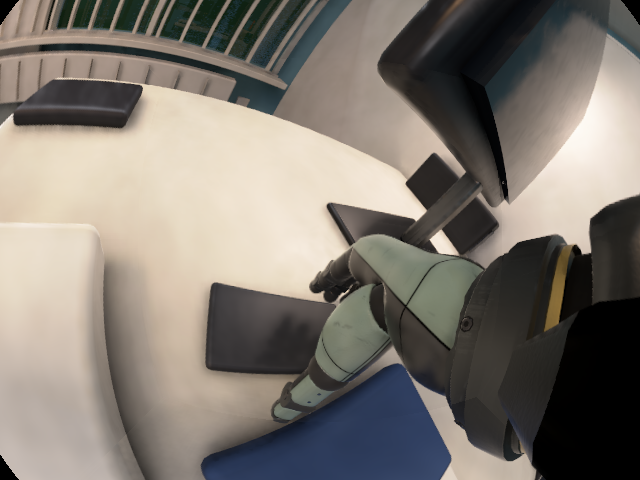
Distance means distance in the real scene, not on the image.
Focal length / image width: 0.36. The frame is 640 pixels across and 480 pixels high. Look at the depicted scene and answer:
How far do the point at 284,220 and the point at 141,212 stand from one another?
0.615ft

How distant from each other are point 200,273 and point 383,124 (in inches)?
49.83

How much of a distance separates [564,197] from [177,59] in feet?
9.294

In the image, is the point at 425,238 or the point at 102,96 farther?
the point at 425,238

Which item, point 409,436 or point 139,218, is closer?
point 409,436

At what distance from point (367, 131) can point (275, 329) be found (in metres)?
1.307

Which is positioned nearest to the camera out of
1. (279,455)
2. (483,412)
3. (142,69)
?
(483,412)

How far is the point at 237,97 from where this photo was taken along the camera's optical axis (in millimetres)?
2032

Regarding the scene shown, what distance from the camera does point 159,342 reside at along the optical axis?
0.444 ft

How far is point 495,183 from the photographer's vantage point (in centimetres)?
37.4

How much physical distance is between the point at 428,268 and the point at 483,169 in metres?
0.332

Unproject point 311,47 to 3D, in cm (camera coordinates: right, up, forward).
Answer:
(-9.0, 202.8, 185.7)

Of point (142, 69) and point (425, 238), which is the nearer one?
point (425, 238)

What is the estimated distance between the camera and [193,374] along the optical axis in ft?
0.447

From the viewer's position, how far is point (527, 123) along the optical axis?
0.178 metres

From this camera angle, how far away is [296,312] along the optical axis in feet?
0.720

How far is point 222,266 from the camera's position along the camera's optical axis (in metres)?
0.216

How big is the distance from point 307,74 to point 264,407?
2.195 metres

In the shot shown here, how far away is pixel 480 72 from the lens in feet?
0.362

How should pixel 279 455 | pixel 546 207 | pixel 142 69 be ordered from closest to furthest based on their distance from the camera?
1. pixel 279 455
2. pixel 546 207
3. pixel 142 69

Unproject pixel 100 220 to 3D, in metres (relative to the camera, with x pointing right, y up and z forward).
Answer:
(-0.215, 0.019, 0.154)

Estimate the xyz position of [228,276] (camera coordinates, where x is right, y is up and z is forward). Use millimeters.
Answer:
(-89, -36, 213)

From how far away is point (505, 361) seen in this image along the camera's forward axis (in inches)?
1.15
